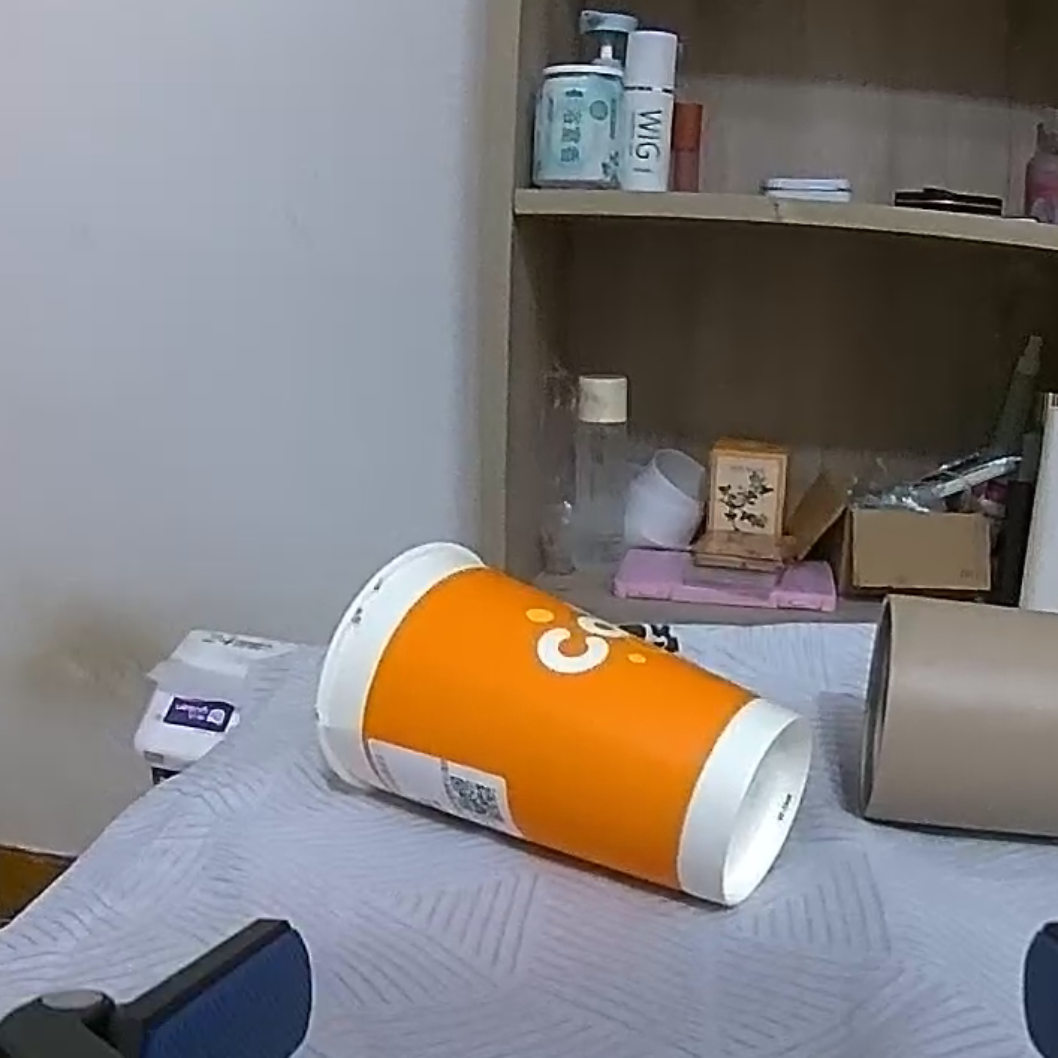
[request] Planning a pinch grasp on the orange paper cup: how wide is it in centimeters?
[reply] About 7.0 centimetres.
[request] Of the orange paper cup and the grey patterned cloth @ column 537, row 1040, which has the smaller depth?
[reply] The grey patterned cloth.
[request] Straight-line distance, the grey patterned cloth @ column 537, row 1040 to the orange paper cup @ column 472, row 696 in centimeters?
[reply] About 10.8 centimetres.
